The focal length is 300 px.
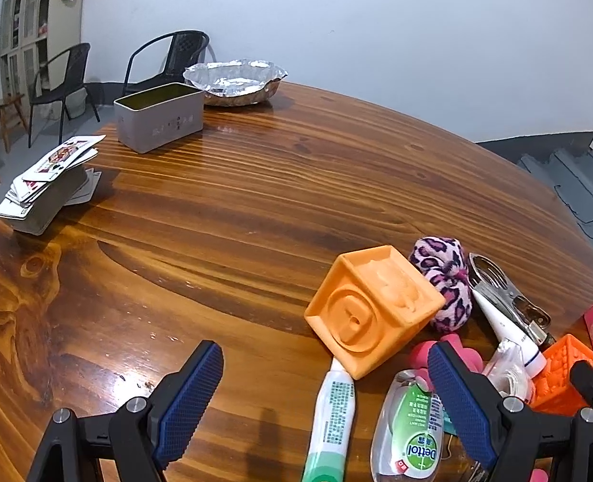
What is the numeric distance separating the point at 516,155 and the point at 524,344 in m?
1.949

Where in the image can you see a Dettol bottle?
(409, 448)

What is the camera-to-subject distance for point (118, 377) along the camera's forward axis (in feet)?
0.461

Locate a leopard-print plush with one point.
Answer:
[447,285]

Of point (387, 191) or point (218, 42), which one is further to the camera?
point (218, 42)

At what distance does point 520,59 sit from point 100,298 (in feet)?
6.725

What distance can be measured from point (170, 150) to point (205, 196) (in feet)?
0.374

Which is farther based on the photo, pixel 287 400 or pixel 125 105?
pixel 125 105

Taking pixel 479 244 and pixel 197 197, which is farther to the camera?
pixel 479 244

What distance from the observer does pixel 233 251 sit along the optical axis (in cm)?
22.8

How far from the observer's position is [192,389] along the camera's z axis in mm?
83

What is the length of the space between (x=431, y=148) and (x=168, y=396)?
547mm

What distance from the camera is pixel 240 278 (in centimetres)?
21.1

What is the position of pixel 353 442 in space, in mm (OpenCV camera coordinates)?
(30, 114, 137)

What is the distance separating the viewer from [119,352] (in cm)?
15.2

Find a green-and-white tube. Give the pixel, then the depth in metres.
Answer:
(328, 429), 0.133 metres

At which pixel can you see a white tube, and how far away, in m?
[512, 329], 0.177 m

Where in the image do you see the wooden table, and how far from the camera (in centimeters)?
[273, 214], 26.8 centimeters

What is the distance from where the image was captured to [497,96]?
1.325 metres

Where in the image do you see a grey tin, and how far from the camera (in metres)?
(160, 123), 0.313 metres

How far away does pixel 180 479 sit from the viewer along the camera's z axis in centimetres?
10.7

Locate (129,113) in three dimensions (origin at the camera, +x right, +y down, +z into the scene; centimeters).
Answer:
(-19.7, -15.1, 28.3)

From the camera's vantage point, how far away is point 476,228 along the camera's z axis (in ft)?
1.048
